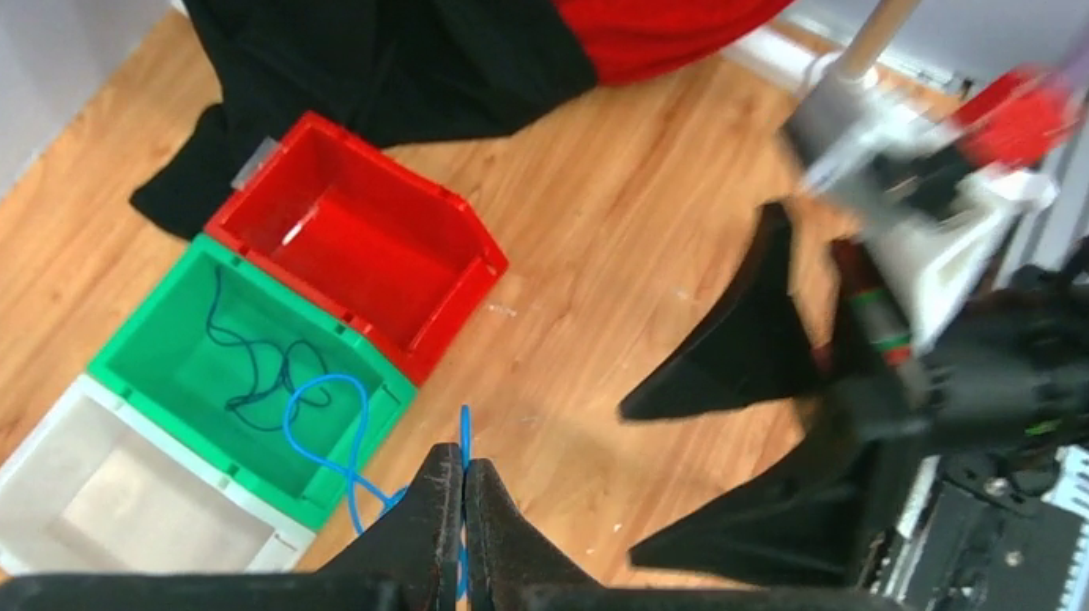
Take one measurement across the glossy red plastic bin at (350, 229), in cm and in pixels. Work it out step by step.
Physical span ≈ 18.1 cm
Opposite edges: (263, 164), (469, 314)
Apparent span = √((469 − 263)² + (314 − 164)²) = 255 px
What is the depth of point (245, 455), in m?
0.494
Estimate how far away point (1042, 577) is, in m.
0.476
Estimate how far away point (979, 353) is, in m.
0.221
